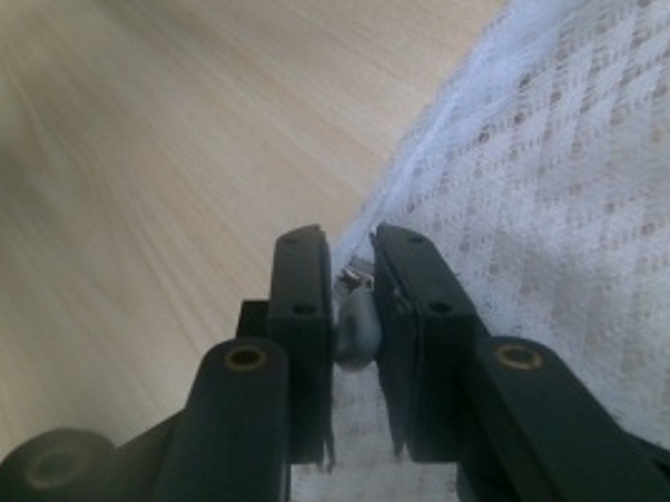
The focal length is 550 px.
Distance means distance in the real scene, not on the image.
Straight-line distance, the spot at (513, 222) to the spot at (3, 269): 18.1 centimeters.
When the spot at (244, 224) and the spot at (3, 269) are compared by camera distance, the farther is the spot at (3, 269).
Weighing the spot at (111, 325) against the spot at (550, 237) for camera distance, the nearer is the spot at (550, 237).
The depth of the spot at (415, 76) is 13.2 centimeters.
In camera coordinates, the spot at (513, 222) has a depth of 11.0 centimeters.
